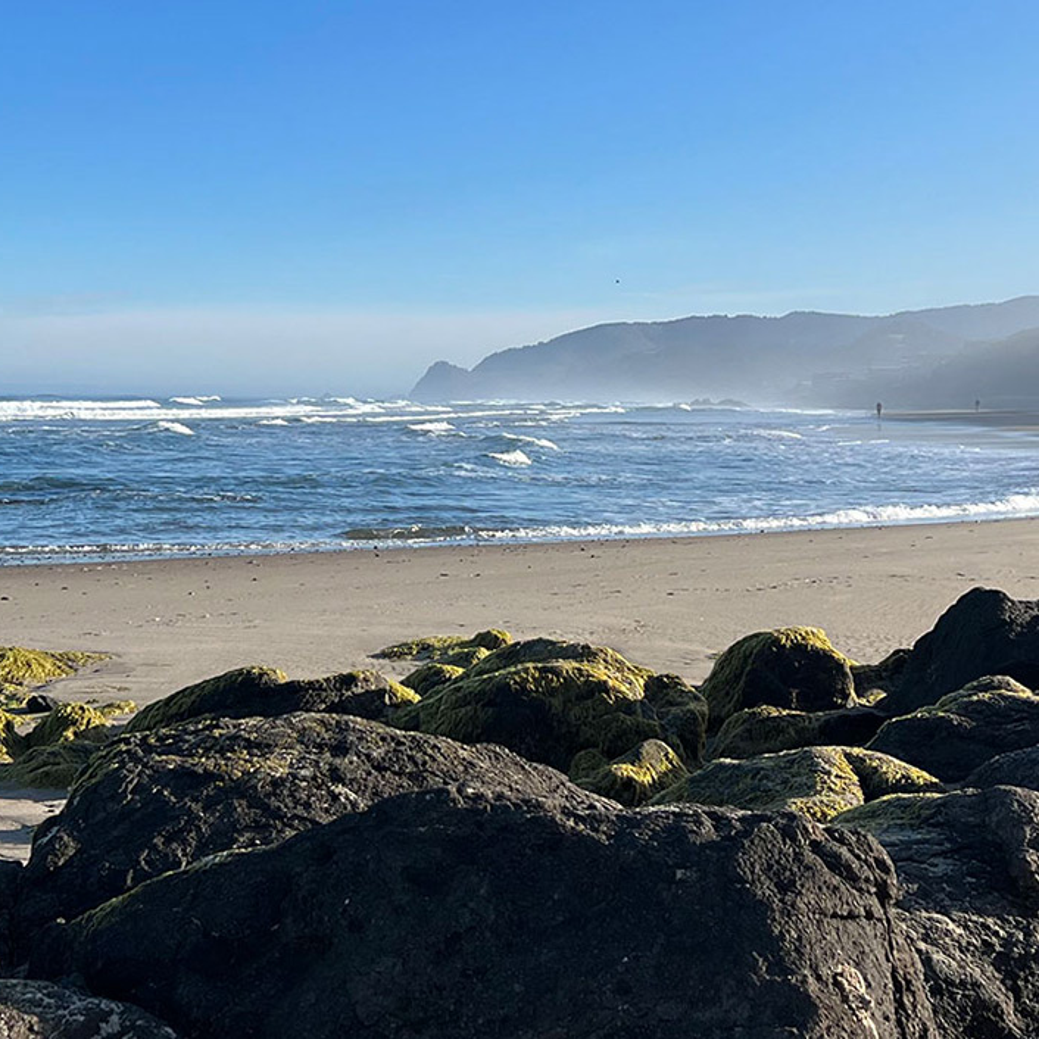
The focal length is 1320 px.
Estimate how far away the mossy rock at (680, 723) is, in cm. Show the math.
Opposite edges: (655, 674), (699, 761)
True span ~ 44.0 cm
Span in pixels = sqrt((699 - 655)**2 + (761 - 674)**2) = 97 px
Distance = focal length * true span / span in pixels = 1320 * 44.0 / 97 = 598.8 cm
